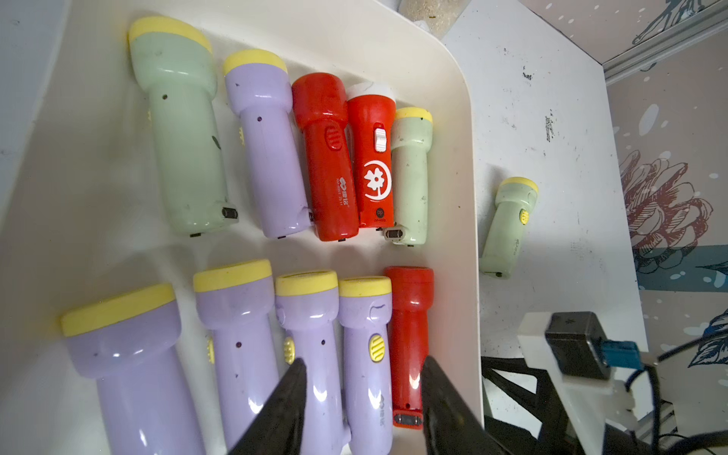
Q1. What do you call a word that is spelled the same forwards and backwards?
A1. A word that reads the same in both directions is called a palindrome.

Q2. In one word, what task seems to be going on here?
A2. Sorting

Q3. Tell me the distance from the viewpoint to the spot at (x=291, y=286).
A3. About 6.6 in.

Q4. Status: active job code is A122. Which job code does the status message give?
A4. The active job code is A122.

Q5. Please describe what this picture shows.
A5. A cream-coloured box holds two rows of purple, green and red torches, with another green torch lying on the white surface outside it and a gripper at the bottom edge.

